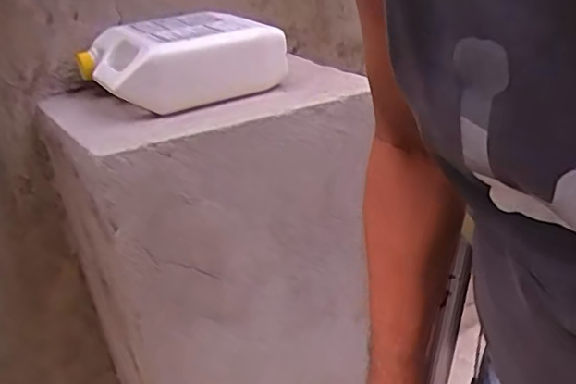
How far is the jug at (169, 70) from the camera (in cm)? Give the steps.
Edges: (82, 77), (286, 42)
Physical span ≈ 31.0 cm
Apparent span = √((286 - 82)² + (77 - 42)²) = 207 px
Focal length ≈ 590 px
Distance from the camera = focal length · physical span / apparent span = 590 · 31.0 / 207 = 88.4 cm
